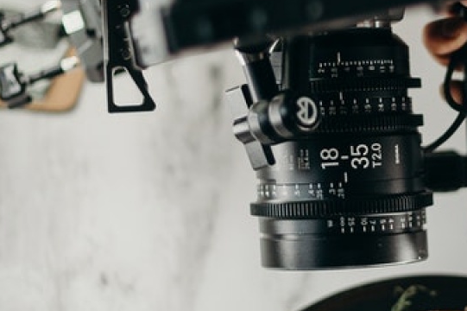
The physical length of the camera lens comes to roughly 4.5 in.
